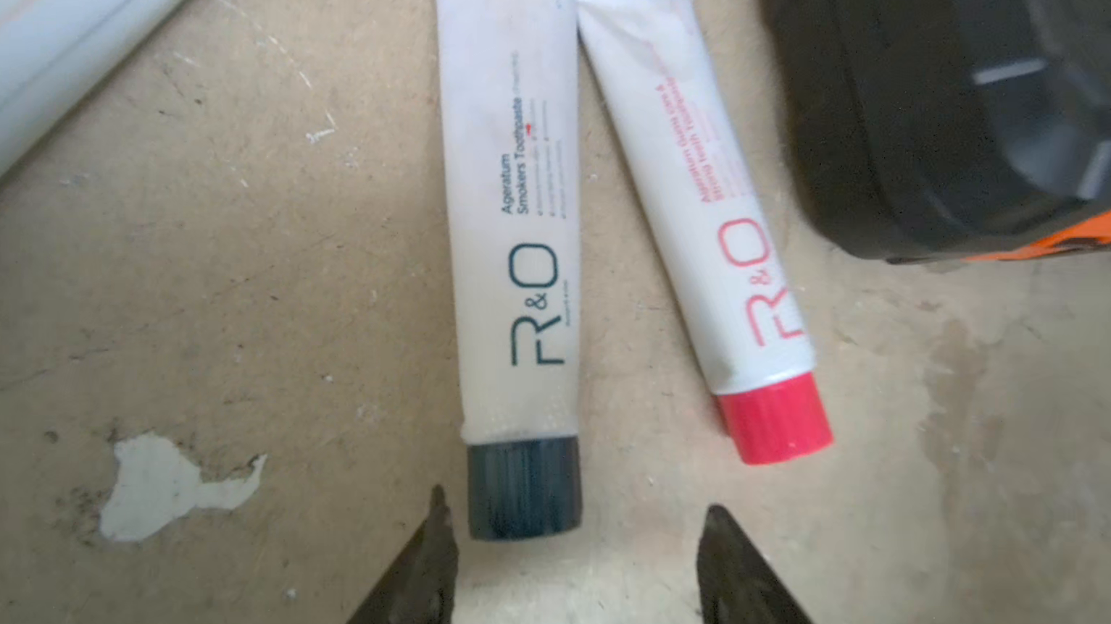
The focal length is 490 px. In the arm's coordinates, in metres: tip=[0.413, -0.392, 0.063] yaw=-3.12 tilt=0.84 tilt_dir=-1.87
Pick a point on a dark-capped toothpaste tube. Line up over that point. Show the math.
Dark-capped toothpaste tube: pixel (506, 196)
Spot straight below the gripper: (565, 526)
Error right in the image ~ -0.016 m
Error up in the image ~ 0.073 m
Image right, in the arm's axes = (cos(yaw), sin(yaw)) = (cos(-3.12), sin(-3.12)) = (-1.000, -0.022)
Image up, in the arm's axes = (-sin(yaw), cos(yaw)) = (0.022, -1.000)
Move = error right * image right + error up * image up = -0.016 * (-1.000, -0.022) + 0.073 * (0.022, -1.000) = (0.018, -0.073) m
Target = tip + move = (0.413, -0.392) + (0.018, -0.073) = (0.431, -0.465) m
Length of the move = sqrt(0.018**2 + (-0.073)**2) = 0.075 m
Lined up before the move (within 0.02 m)? 0.075 >= 0.02, so no
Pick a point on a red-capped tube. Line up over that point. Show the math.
Red-capped tube: pixel (691, 174)
Spot straight below the gripper: (565, 526)
Error right in the image ~ 0.041 m
Error up in the image ~ 0.089 m
Image right, in the arm's axes = (cos(yaw), sin(yaw)) = (cos(-3.12), sin(-3.12)) = (-1.000, -0.022)
Image up, in the arm's axes = (-sin(yaw), cos(yaw)) = (0.022, -1.000)
Move = error right * image right + error up * image up = 0.041 * (-1.000, -0.022) + 0.089 * (0.022, -1.000) = (-0.039, -0.090) m
Target = tip + move = (0.413, -0.392) + (-0.039, -0.090) = (0.374, -0.482) m
Length of the move = sqrt((-0.039)**2 + (-0.090)**2) = 0.098 m
Lined up before the move (within 0.02 m)? 0.098 >= 0.02, so no
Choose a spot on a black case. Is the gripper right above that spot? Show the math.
Black case: pixel (1022, 24)
Spot straight below the gripper: (565, 526)
Error right in the image ~ 0.103 m
Error up in the image ~ 0.111 m
Image right, in the arm's axes = (cos(yaw), sin(yaw)) = (cos(-3.12), sin(-3.12)) = (-1.000, -0.022)
Image up, in the arm's axes = (-sin(yaw), cos(yaw)) = (0.022, -1.000)
Move = error right * image right + error up * image up = 0.103 * (-1.000, -0.022) + 0.111 * (0.022, -1.000) = (-0.101, -0.113) m
Target = tip + move = (0.413, -0.392) + (-0.101, -0.113) = (0.312, -0.505) m
Length of the move = sqrt((-0.101)**2 + (-0.113)**2) = 0.152 m
Lined up (within 0.02 m)? 0.152 >= 0.02, so no
